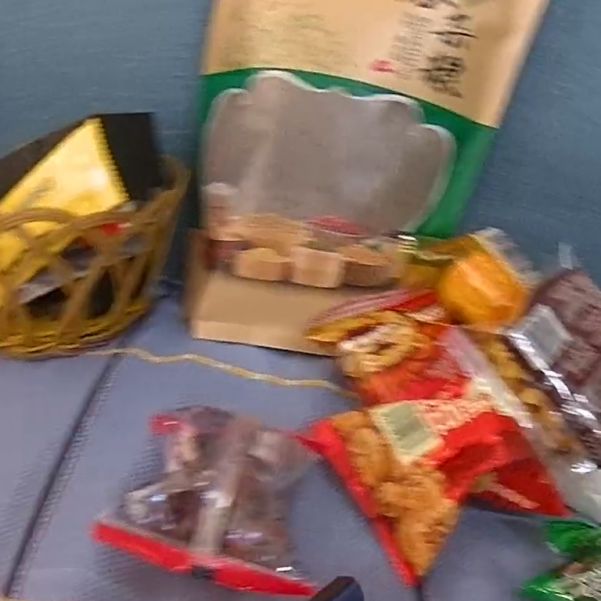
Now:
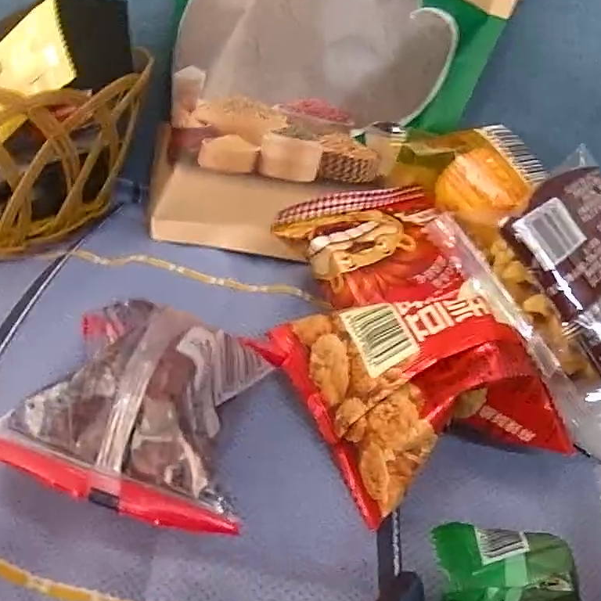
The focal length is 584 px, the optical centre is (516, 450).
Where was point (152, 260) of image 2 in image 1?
[201, 359]
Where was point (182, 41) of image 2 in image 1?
[208, 155]
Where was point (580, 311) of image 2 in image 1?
[567, 400]
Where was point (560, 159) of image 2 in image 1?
[546, 249]
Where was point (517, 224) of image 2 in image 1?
[512, 334]
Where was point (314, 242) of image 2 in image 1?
[342, 344]
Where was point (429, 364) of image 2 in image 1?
[450, 454]
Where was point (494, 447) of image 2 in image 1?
[501, 514]
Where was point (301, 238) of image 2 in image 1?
[331, 341]
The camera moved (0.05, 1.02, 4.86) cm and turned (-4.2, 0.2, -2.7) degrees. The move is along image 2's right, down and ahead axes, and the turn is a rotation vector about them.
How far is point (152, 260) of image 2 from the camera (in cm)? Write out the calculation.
Match in image 1: (201, 359)
Lens distortion: too large to triangulate
Estimated depth ~ 21.4 cm
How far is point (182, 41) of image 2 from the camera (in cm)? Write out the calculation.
Match in image 1: (208, 155)
Lens distortion: too large to triangulate
Estimated depth ~ 19.0 cm
